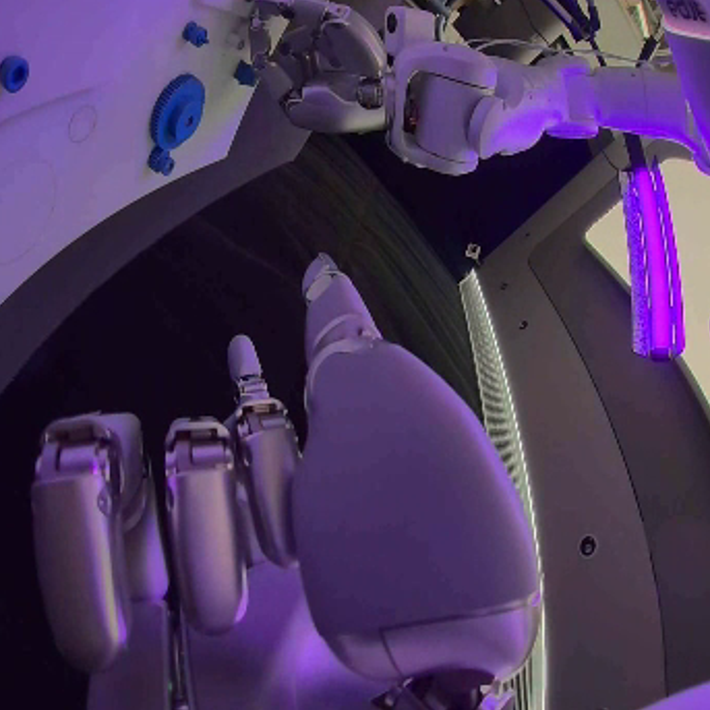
Question: what is distance of the surface at (510,408) to the camera
(in feet)
Answer: 5.0 ft

Question: Which has the larger distance to the camera, the surface at (456,214) or the surface at (520,367)?
Answer: The surface at (456,214)

Question: Could you check which is nearer to the camera, the surface at (410,330) or the surface at (524,212)?
Answer: The surface at (410,330)

Question: Could you work out the distance between the surface at (524,212) and the surface at (444,193) (feet)?
Answer: 2.8 ft

